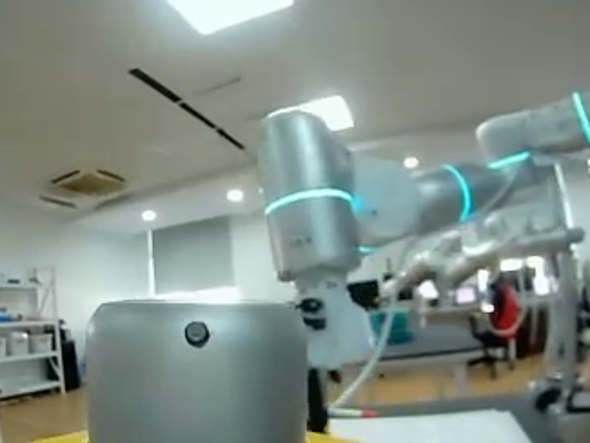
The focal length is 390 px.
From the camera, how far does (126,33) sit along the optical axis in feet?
6.529

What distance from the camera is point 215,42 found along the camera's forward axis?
228.3cm

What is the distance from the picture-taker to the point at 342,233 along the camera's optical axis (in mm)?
394

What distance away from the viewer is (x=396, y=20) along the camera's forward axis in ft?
7.402

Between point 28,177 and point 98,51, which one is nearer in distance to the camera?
point 98,51

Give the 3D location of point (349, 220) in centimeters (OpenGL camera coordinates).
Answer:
(5.8, 0.2, -40.9)

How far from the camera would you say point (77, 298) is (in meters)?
4.809

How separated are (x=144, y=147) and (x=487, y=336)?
4.123m

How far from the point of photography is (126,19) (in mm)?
1867

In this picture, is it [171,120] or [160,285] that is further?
[160,285]

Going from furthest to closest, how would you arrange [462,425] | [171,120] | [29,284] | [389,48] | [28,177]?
[29,284], [28,177], [171,120], [389,48], [462,425]

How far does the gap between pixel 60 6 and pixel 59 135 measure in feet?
5.233

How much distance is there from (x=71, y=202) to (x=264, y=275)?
2.839m

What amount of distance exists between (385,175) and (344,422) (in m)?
0.485

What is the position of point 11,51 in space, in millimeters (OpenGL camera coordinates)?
(-1654, 1152, -1751)

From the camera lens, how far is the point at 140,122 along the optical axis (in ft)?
10.032

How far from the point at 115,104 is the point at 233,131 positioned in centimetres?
118.5

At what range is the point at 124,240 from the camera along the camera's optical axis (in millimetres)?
5818

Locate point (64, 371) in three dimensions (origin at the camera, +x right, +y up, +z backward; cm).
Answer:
(-301.1, -197.7, -415.6)

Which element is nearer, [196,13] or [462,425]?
[462,425]

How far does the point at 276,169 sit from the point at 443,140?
13.533 feet

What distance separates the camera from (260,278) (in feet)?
17.500

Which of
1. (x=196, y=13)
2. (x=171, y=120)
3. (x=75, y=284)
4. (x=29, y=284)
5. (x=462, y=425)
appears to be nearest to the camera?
(x=462, y=425)
